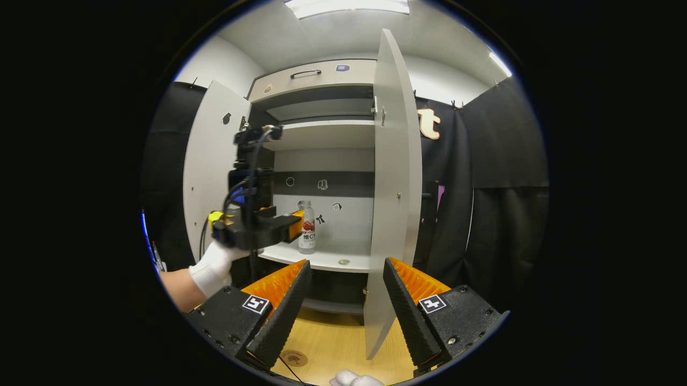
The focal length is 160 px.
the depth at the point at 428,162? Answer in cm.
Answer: 89.2 centimetres
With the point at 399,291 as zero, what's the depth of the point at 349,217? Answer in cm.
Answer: 65.6 centimetres
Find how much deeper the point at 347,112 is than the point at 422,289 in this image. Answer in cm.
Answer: 53.3 centimetres
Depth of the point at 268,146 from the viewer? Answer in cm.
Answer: 62.8 centimetres
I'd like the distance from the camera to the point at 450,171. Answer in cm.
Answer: 88.4 centimetres
